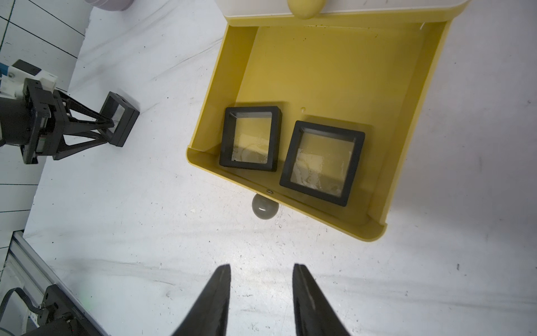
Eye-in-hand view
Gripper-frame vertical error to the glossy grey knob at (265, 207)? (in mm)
It's 32 millimeters down in the gripper's frame.
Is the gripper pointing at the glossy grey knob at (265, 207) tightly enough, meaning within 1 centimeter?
nope
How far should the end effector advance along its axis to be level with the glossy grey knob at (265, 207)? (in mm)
That'd be 94 millimeters.
